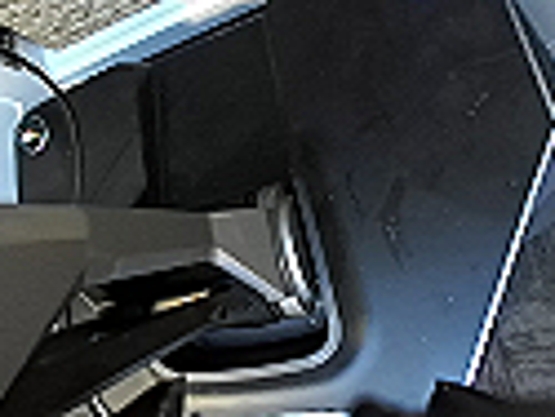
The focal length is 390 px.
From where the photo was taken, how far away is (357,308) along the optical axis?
0.38 m

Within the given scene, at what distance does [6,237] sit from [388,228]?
1.094 feet

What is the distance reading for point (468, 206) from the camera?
1.211 feet

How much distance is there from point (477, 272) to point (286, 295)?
0.17 meters

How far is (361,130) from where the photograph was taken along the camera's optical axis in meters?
0.41

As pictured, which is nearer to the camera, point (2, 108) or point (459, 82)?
point (459, 82)

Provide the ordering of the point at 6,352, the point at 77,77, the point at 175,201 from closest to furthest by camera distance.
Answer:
the point at 6,352
the point at 175,201
the point at 77,77

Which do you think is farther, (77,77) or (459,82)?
(77,77)

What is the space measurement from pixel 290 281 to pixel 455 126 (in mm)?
217

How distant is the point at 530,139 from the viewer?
0.36 meters

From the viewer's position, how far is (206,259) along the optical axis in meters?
0.24

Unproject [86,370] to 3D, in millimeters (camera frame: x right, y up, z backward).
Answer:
(-72, -61, -140)

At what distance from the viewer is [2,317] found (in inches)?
4.12

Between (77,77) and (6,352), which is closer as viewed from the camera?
(6,352)

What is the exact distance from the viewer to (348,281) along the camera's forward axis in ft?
1.27

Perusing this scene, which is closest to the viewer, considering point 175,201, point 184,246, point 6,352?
point 6,352

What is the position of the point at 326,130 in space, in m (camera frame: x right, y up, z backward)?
(0.051, 0.083, -0.419)

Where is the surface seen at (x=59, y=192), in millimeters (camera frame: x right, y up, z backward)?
(-305, 22, -518)

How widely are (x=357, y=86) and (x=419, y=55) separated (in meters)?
0.07

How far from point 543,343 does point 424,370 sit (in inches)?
14.15

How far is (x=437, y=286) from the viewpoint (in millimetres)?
365

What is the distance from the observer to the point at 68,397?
12.8 cm

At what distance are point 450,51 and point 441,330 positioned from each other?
10.47 inches
